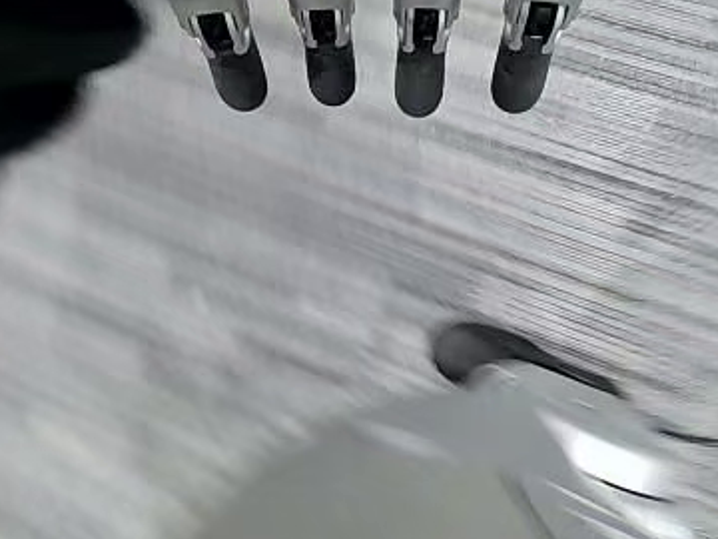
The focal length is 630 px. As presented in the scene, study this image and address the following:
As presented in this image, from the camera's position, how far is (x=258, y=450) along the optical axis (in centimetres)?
68.4

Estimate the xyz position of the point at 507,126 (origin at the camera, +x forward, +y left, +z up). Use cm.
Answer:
(62.0, -14.9, 14.3)

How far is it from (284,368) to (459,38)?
39.0cm

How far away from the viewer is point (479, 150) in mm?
627

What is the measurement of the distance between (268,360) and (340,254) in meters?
0.139

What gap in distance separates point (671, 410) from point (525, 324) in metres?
0.147

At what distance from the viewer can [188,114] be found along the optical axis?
724 mm

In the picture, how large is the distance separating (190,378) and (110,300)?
13.7 centimetres

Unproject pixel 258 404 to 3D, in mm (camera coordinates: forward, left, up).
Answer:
(686, 107, -144)

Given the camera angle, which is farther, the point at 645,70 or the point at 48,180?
the point at 48,180

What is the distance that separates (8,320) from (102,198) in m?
0.195

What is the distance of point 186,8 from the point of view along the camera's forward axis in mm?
166

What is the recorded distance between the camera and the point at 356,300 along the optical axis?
657 mm

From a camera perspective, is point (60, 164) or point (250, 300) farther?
point (60, 164)

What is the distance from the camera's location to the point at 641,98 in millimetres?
588

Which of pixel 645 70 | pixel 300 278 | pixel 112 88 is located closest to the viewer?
pixel 645 70

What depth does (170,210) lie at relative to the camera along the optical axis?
725mm

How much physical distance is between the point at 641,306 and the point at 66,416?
64.5cm

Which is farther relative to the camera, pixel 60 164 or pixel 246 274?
pixel 60 164

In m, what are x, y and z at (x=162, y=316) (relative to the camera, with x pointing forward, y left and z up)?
(0.723, 0.222, -0.053)

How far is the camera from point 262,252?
0.689m

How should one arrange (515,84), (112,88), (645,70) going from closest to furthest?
(515,84) → (645,70) → (112,88)

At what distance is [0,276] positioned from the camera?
0.795m
